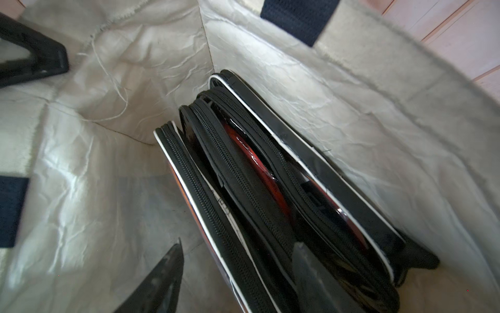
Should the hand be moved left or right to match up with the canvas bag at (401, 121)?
right
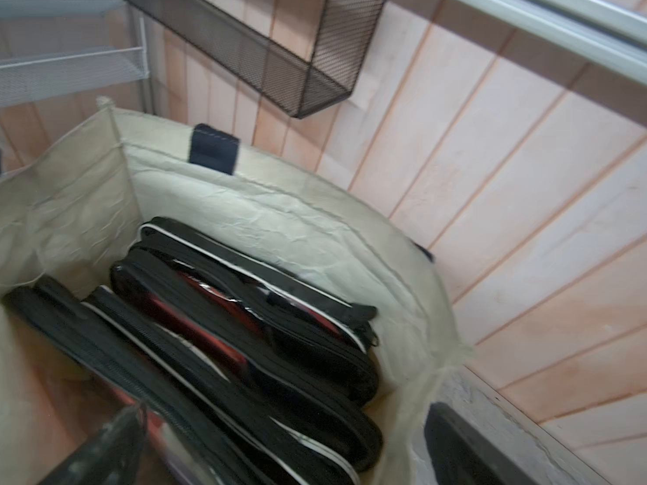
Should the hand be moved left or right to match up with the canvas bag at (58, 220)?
left
